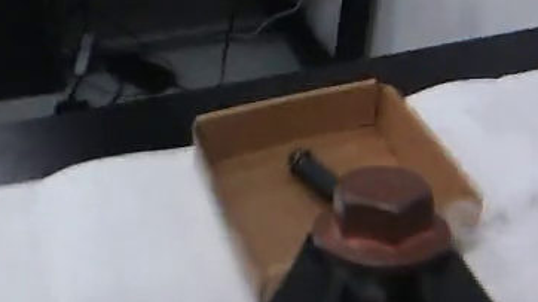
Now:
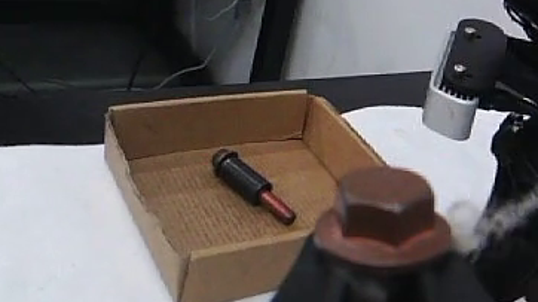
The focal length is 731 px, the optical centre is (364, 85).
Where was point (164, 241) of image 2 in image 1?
[246, 253]
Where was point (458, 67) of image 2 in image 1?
moved
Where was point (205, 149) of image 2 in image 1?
[285, 145]
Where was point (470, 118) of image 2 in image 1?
moved
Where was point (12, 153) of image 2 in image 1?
[115, 164]
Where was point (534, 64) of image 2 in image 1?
moved
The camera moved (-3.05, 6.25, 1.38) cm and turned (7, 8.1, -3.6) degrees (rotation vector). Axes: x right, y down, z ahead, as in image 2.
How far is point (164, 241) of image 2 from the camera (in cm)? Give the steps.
Match in image 1: (246, 253)
Lens distortion: small
With the camera's turn undone = (246, 253) rotated by (-7, -8.1, 3.6) degrees = (116, 346)
Shift in y = 346 − 241 = 105 px
Pixels from centre = 346 − 85 = 261 px
Depth = (focal length × move down − pixels from centre × move ahead) / shift = (731 × 6.25 − 261 × 1.38) / 105 = (4568.75 − 360.18) / 105 = 4208.57 / 105 = 40.1 cm
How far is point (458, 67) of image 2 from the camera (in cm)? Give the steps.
Match in image 1: it moved, so can't triangulate
Estimated depth ≈ 33.2 cm
